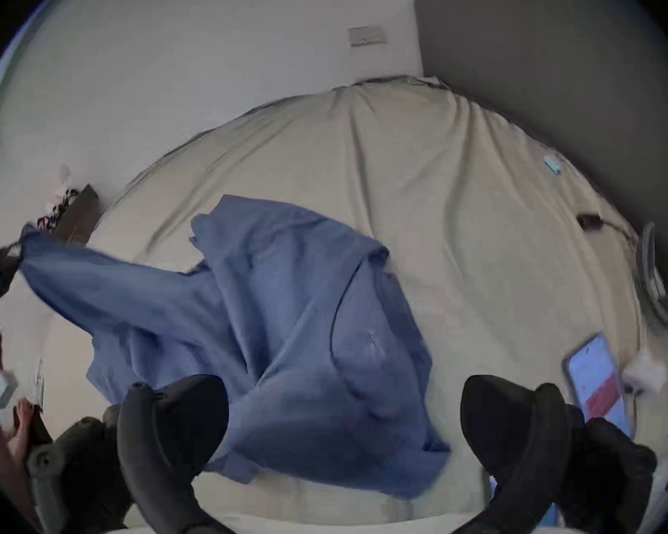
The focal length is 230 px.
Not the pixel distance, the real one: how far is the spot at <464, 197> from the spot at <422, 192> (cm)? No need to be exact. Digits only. 6
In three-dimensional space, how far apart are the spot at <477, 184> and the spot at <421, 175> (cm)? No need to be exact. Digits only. 9
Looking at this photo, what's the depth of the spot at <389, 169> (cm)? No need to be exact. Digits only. 35
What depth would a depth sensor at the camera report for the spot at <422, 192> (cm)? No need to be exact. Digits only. 30
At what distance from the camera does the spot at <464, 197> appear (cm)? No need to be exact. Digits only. 28
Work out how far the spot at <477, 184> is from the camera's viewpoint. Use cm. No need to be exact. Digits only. 29
